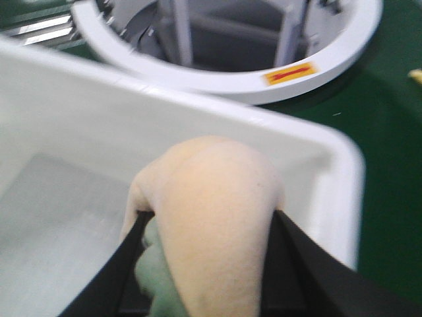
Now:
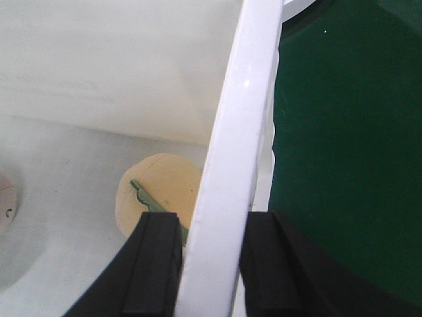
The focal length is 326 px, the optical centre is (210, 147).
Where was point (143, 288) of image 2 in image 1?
on the gripper
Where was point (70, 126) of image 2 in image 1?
[108, 191]
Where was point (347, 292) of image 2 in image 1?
on the gripper
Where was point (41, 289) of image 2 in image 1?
out of view
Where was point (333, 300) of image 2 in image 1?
on the gripper
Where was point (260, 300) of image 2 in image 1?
on the gripper
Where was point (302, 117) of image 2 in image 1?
hidden
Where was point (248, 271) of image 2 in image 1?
on the gripper
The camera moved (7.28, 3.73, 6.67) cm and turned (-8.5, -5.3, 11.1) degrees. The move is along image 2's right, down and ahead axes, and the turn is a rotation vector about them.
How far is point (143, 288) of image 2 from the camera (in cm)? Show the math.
Match in image 1: it moves with the camera, so can't triangulate
Depth ~ 7.5 cm
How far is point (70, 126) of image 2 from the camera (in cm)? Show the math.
Match in image 1: (108, 191)
Lens distortion: small
With the camera's turn undone = (108, 191) rotated by (8.5, 5.3, -11.1) degrees = (147, 157)
Disparity in x = 147 - 70 = 77 px
Pixels from centre = 147 - 210 = -63 px
Depth = (focal length * move right - pixels from centre * move ahead) / disparity = (326 * 7.28 - (-63) * 6.67) / 77 = (2373.28 - (-420.21)) / 77 = 2793.49 / 77 = 36.3 cm
